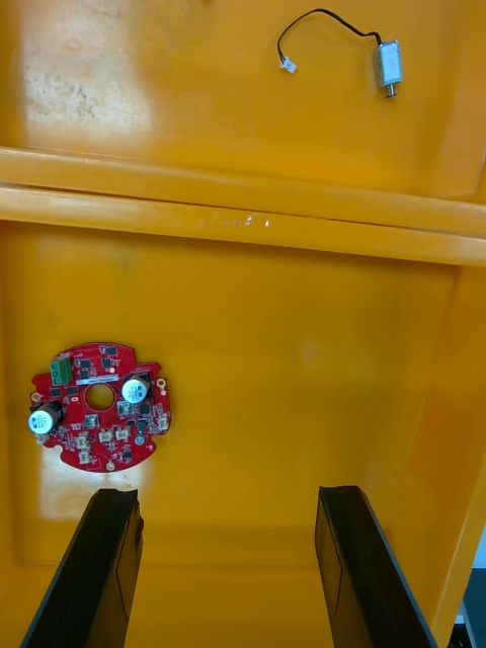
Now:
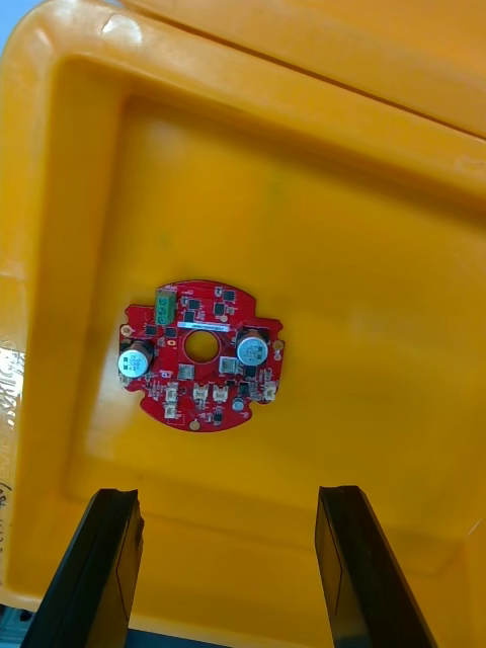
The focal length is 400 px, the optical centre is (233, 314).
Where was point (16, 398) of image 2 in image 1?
out of view
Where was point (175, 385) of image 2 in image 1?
[85, 434]
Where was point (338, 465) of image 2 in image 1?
[252, 477]
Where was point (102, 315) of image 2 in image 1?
[16, 389]
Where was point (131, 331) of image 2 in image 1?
[39, 396]
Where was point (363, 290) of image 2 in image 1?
[217, 323]
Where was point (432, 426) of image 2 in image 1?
[319, 424]
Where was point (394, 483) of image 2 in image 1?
[307, 484]
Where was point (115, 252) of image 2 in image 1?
[15, 336]
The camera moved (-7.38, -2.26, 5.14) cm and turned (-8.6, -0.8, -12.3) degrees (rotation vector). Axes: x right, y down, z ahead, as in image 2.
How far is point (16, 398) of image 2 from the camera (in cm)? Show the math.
Match in image 1: out of view, so can't triangulate
Depth ≈ 17.3 cm
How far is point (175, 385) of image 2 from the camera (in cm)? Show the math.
Match in image 1: (85, 434)
Lens distortion: small
With the camera's turn undone = (85, 434) rotated by (8.6, 0.8, 12.3) degrees = (80, 339)
Shift in x = 80 − 175 = -95 px
Pixels from centre = 80 − 233 = -153 px
Depth = (focal length × move right − pixels from centre × move ahead) / shift = (400 × (-7.38) − (-153) × 5.14) / (-95) = (-2952 − (-786.42)) / (-95) = -2165.58 / (-95) = 22.8 cm
